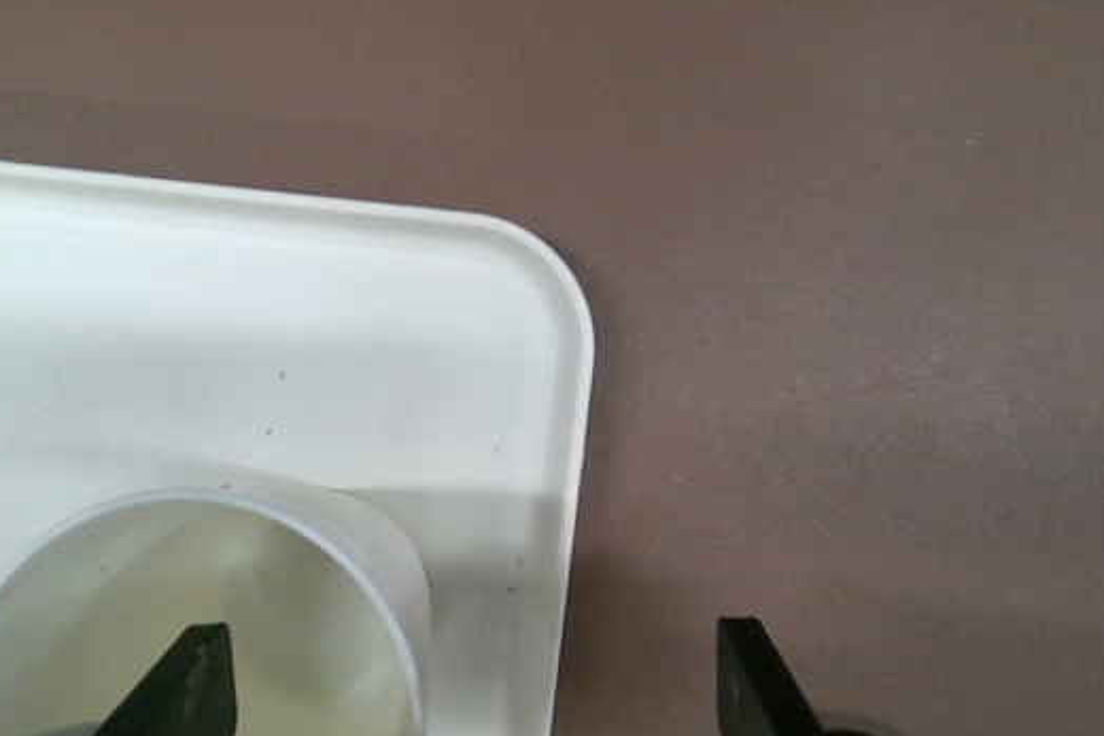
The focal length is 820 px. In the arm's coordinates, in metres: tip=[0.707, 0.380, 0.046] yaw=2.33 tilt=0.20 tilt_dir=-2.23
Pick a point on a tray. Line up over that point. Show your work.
Tray: at (69, 342)
Going straight down, the gripper lands at: (490, 587)
Offset right in the picture ≈ -0.108 m
Offset up in the picture ≈ 0.063 m
Picture right, in the arm's axes = (cos(yaw), sin(yaw)) = (cos(2.33), sin(2.33)) = (-0.688, 0.725)
Picture up, in the arm's axes = (-sin(yaw), cos(yaw)) = (-0.725, -0.688)
Move = offset right × picture right + offset up × picture up = -0.108 × (-0.688, 0.725) + 0.063 × (-0.725, -0.688) = (0.029, -0.122) m
Target = tip + move = (0.707, 0.380) + (0.029, -0.122) = (0.736, 0.258) m
Distance to move = √(0.029² + (-0.122)²) = 0.125 m
Lined up before moving (within 0.02 m)? 0.125 ≥ 0.02, so no
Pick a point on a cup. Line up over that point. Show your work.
Cup: at (315, 577)
Going straight down, the gripper lands at: (490, 587)
Offset right in the picture ≈ -0.044 m
Offset up in the picture ≈ 0.003 m
Picture right, in the arm's axes = (cos(yaw), sin(yaw)) = (cos(2.33), sin(2.33)) = (-0.688, 0.725)
Picture up, in the arm's axes = (-sin(yaw), cos(yaw)) = (-0.725, -0.688)
Move = offset right × picture right + offset up × picture up = -0.044 × (-0.688, 0.725) + 0.003 × (-0.725, -0.688) = (0.028, -0.034) m
Target = tip + move = (0.707, 0.380) + (0.028, -0.034) = (0.735, 0.346) m
Distance to move = √(0.028² + (-0.034)²) = 0.044 m
Lined up before moving (within 0.02 m)? 0.044 ≥ 0.02, so no
